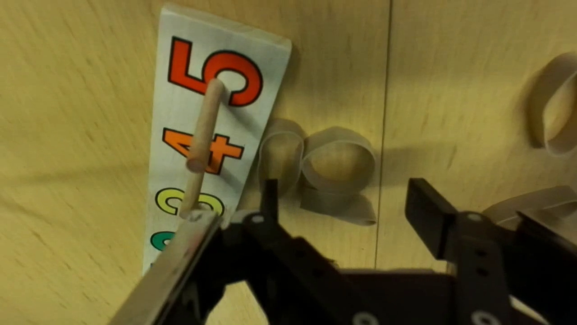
Which sits in front relative to the camera, the white board near <189, 108> or the blurred pale strip near <166, 276>?
(a) the white board (b) the blurred pale strip
b
How far does the camera sit from the surface at <354, 217>?
(a) 8 cm (b) 13 cm (c) 20 cm
c
I need the depth offset of the surface at <63, 148> relative to the surface at <241, 121>, please. (in cm) Round it.
3 cm
